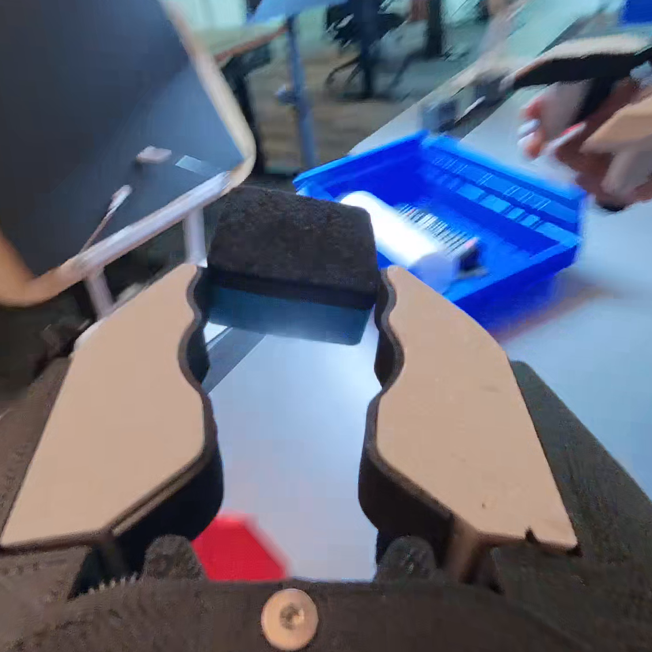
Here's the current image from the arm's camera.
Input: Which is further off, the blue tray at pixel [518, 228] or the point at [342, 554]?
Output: The blue tray at pixel [518, 228]
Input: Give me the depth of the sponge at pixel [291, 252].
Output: 0.132 m
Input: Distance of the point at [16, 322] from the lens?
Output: 1.883 m
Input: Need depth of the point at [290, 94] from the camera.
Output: 0.802 m
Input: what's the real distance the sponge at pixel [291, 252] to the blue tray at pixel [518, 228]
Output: 0.529 m
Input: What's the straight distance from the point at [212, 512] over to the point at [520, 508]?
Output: 0.047 m
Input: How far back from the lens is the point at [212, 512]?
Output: 0.078 m
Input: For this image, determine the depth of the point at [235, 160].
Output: 0.547 m
